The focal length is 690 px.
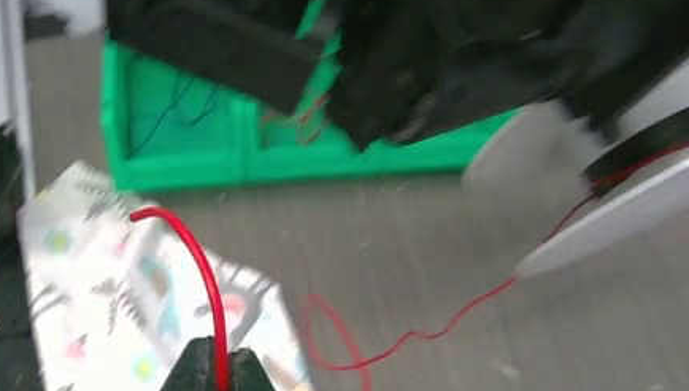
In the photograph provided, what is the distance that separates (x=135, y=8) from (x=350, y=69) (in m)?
0.07

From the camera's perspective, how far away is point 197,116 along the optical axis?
663mm

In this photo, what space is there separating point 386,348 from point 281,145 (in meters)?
0.22

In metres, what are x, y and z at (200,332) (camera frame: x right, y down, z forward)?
(-0.121, 0.115, 0.562)

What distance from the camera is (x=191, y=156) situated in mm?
600

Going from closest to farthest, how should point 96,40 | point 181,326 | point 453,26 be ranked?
point 453,26, point 181,326, point 96,40

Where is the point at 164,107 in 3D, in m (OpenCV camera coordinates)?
(-0.177, -0.086, 0.666)

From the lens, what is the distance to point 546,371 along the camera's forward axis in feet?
1.95

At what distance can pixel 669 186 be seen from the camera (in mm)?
352

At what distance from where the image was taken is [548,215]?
669 millimetres

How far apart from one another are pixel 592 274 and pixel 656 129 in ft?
0.99

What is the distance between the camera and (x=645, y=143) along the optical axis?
372 millimetres

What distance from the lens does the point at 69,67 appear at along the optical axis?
2.251 ft

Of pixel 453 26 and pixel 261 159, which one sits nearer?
pixel 453 26

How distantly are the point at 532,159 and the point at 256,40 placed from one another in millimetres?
241

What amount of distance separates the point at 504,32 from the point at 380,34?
0.122 feet

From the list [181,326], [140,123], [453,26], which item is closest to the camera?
[453,26]

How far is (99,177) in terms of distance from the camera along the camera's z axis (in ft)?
2.04

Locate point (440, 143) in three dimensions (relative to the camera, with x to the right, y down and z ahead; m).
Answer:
(0.081, -0.044, 0.636)

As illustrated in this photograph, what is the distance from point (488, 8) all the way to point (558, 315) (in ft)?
1.56

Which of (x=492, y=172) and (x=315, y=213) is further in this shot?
(x=315, y=213)

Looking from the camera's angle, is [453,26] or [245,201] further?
[245,201]

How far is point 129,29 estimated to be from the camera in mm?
224
